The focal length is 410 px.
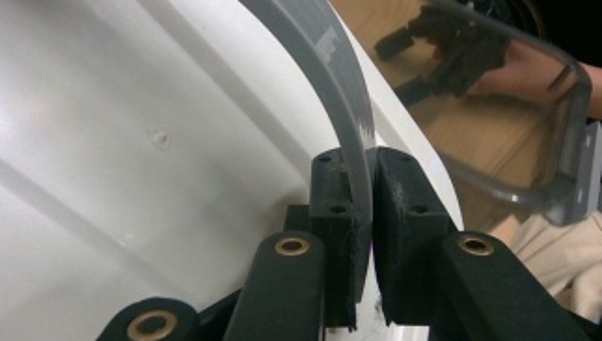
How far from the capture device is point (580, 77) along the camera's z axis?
37.1 cm

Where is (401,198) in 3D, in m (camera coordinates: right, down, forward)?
(0.021, 0.006, 0.082)

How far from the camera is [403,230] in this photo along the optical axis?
0.253ft

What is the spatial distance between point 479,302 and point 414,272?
0.021 meters

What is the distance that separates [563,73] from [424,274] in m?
0.389

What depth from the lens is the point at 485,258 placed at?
0.069 metres

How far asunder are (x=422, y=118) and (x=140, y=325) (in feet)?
1.237

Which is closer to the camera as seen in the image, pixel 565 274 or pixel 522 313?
pixel 522 313

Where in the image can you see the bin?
[487, 114]

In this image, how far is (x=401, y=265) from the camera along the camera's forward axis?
0.258ft

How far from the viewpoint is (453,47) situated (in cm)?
38.3

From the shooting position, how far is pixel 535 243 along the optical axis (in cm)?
38.3

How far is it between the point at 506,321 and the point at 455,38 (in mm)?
381

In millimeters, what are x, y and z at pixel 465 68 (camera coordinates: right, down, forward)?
(160, -100, 384)

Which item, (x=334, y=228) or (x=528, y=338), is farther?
(x=334, y=228)

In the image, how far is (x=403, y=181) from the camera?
0.089m

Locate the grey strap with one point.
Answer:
(301, 10)

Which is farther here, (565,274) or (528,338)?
(565,274)

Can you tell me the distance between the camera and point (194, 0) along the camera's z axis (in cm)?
14.2

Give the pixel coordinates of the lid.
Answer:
(68, 133)
